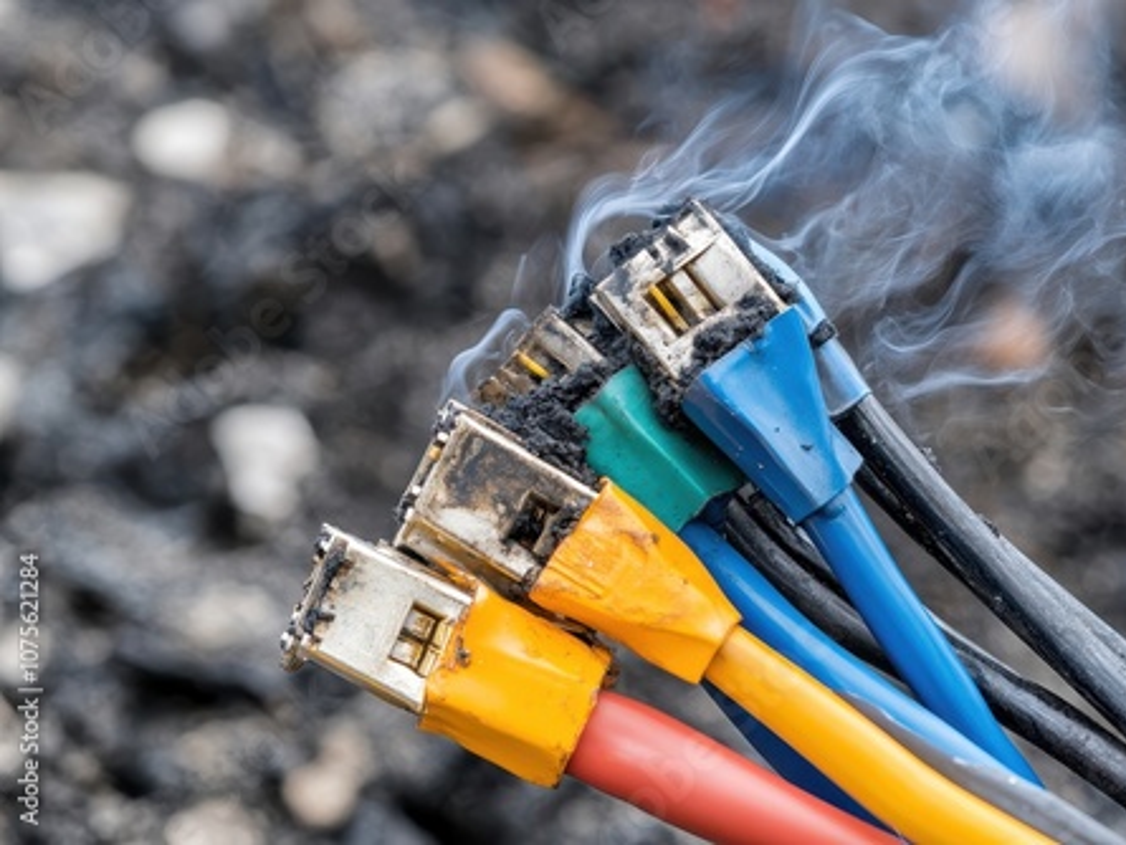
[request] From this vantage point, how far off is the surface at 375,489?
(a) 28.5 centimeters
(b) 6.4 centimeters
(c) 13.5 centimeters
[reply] a
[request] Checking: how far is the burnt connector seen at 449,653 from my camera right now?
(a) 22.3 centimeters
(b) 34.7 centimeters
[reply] a
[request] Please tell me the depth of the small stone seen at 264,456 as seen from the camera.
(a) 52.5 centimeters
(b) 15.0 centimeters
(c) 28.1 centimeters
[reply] c
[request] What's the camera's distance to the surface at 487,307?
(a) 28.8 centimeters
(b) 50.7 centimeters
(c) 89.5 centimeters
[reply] a
